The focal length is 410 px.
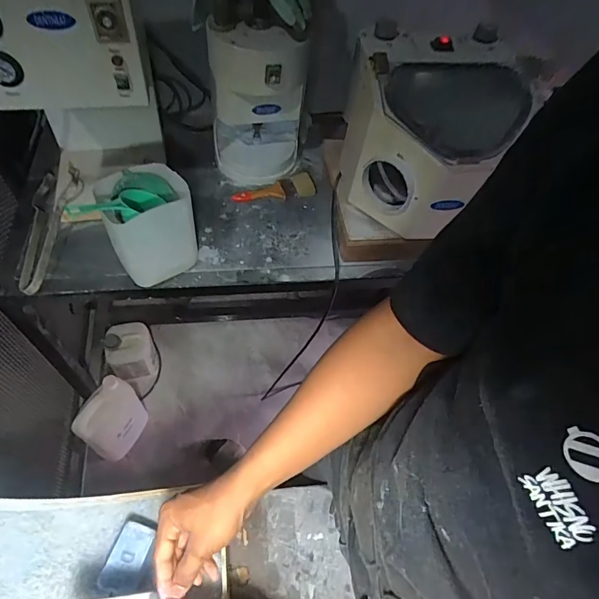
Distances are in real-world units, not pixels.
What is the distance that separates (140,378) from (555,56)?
135.1 cm

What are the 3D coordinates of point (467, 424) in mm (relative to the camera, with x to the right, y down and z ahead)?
(125, 94, 314)

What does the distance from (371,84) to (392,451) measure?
2.110 ft

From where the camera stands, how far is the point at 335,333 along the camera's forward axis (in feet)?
5.416

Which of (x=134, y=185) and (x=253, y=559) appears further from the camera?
(x=134, y=185)

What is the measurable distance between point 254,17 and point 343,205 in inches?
15.08

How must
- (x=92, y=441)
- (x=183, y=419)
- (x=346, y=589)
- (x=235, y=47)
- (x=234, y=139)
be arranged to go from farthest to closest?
(x=183, y=419) → (x=92, y=441) → (x=234, y=139) → (x=235, y=47) → (x=346, y=589)

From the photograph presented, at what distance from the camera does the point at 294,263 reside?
2.873 ft

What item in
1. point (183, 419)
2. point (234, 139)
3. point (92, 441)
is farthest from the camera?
point (183, 419)

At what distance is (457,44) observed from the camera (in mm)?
769

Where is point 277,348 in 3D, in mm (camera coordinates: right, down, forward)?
(-89, 195, 1607)

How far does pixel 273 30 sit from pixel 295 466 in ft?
2.543

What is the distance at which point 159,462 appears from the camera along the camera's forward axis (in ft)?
4.011

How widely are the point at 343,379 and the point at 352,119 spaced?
0.604 m

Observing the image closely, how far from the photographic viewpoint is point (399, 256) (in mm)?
870

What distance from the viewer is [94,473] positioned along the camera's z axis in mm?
1159

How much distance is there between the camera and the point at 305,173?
3.310ft

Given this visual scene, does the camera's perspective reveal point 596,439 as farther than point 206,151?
No

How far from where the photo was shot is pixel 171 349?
4.777 ft

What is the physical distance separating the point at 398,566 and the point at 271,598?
12.43 inches

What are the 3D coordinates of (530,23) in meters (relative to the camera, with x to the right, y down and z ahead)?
(0.427, -0.512, 0.799)

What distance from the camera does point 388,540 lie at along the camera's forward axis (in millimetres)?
333

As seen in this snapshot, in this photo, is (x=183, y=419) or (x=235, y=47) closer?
(x=235, y=47)
